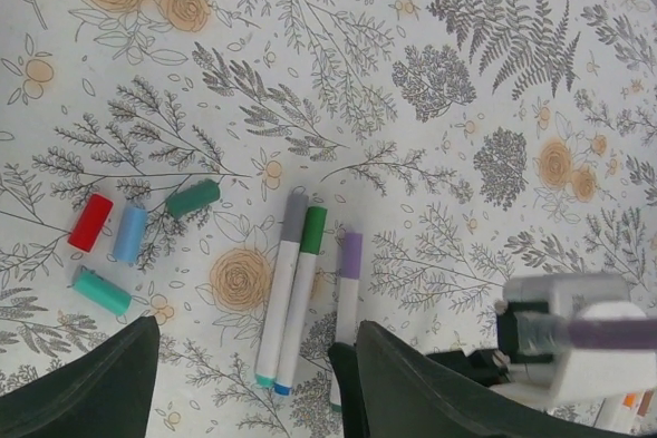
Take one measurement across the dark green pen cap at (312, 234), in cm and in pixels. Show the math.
Actual span ≈ 3.0 cm
Edges: (309, 252), (317, 206)
Span in pixels = √((317 − 309)² + (252 − 206)²) = 47 px
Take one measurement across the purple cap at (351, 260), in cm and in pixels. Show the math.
Actual span ≈ 3.1 cm
Edges: (350, 277), (353, 232)
Span in pixels = √((353 − 350)² + (277 − 232)²) = 45 px
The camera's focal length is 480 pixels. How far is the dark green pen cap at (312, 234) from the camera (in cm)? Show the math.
Depth = focal length × actual span / span in pixels = 480 × 3.0 / 47 = 30.6 cm
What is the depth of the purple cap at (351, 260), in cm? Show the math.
Depth = focal length × actual span / span in pixels = 480 × 3.1 / 45 = 33.1 cm
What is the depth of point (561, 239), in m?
0.407
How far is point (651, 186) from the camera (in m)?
0.448
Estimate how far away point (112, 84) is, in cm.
25.8
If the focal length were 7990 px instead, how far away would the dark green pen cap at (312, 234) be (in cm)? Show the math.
Depth = focal length × actual span / span in pixels = 7990 × 3.0 / 47 = 510.0 cm
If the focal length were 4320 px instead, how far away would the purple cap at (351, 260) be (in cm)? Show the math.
Depth = focal length × actual span / span in pixels = 4320 × 3.1 / 45 = 297.6 cm
